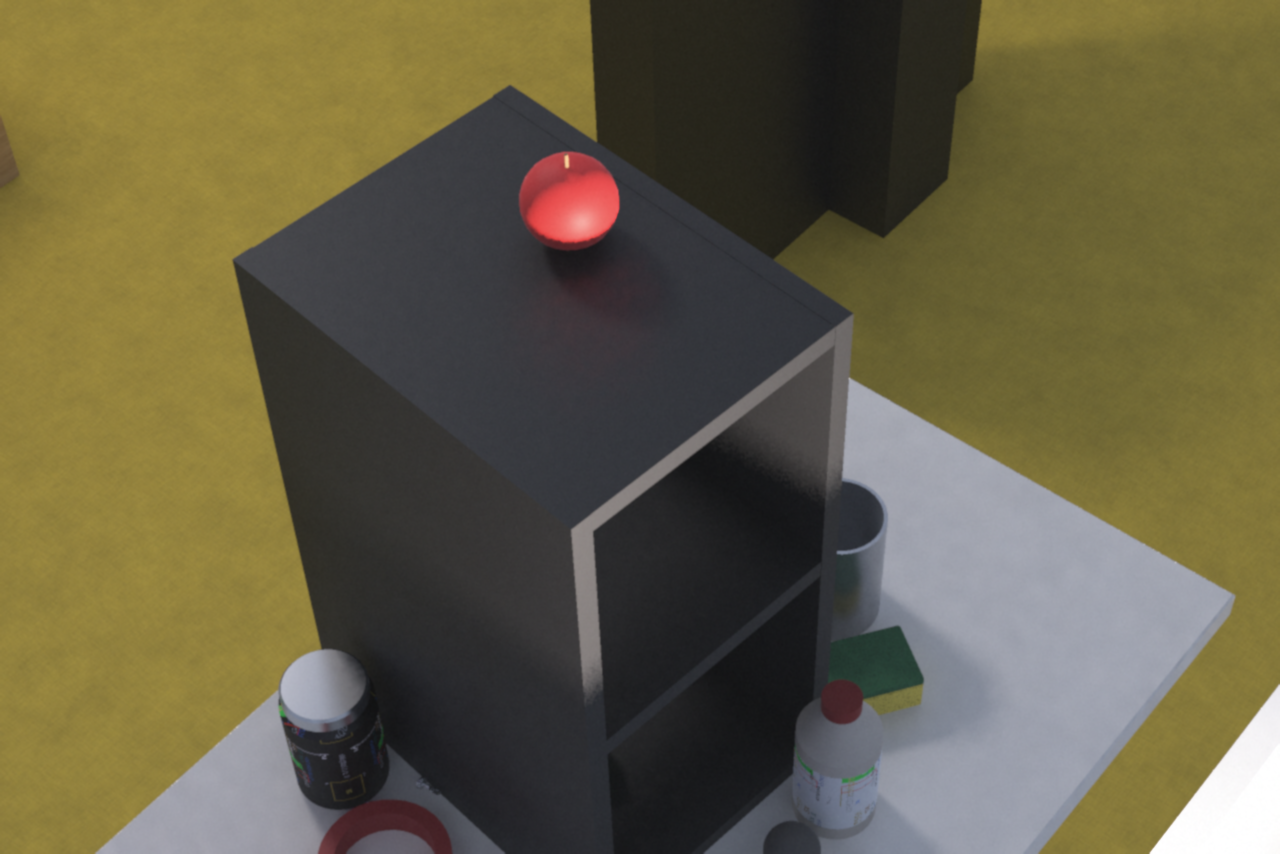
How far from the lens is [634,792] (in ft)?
5.445

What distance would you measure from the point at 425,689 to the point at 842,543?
40.0 cm

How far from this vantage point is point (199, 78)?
131.03 inches

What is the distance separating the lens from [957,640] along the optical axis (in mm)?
1766

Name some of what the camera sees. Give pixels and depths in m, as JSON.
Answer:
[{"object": "bottle", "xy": [837, 762], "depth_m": 1.572}]

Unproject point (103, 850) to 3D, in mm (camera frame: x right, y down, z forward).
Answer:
(-407, 321, 1656)

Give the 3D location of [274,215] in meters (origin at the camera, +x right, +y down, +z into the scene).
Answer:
(-0.523, -0.303, 3.121)

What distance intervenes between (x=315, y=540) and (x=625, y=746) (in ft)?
0.989

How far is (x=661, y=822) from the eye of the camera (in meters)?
1.642

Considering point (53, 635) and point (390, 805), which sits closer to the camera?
point (390, 805)

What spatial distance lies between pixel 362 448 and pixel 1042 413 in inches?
62.85

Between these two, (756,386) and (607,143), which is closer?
(756,386)

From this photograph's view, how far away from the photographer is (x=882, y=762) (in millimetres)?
1691

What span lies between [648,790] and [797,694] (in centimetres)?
13.6

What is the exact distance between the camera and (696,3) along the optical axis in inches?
100.09

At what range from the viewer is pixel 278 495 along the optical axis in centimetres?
277.4

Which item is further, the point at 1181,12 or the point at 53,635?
the point at 1181,12

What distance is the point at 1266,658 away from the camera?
8.433ft
